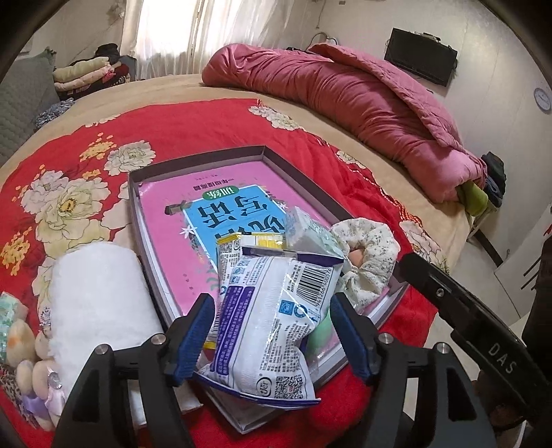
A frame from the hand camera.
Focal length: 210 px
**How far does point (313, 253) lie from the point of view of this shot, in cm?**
Depth: 15.2 centimetres.

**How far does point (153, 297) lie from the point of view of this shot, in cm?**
Depth: 14.1 centimetres.

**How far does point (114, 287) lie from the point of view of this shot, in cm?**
Depth: 10.1 centimetres.

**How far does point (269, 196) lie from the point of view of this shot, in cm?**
Depth: 28.5 centimetres.

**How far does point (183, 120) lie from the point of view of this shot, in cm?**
Depth: 43.0 centimetres.

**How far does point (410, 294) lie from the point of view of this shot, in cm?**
Depth: 22.0 centimetres.

